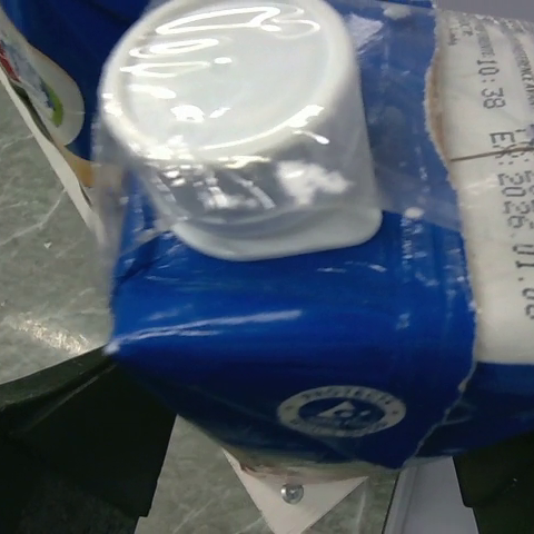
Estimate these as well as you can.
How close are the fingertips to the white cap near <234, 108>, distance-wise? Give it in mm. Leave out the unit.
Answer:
101
